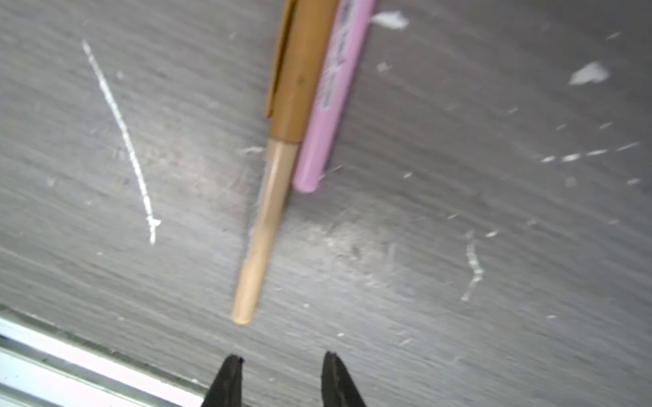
- depth difference (the tan pen located at (267, 230) farther than the spot at (310, 50)): 0.024 m
- the pink pen located at (337, 68) to the spot at (215, 275) dist: 0.098 m
- the spot at (484, 348) z distance from camera: 0.170 m
- d(the spot at (237, 92), the tan pen located at (267, 230)): 0.051 m
- the pink pen located at (337, 68) observed depth: 0.111 m
- deeper object, the spot at (237, 92) vs the spot at (215, 275): the spot at (215, 275)
- the spot at (49, 17) depth estimate: 0.107 m
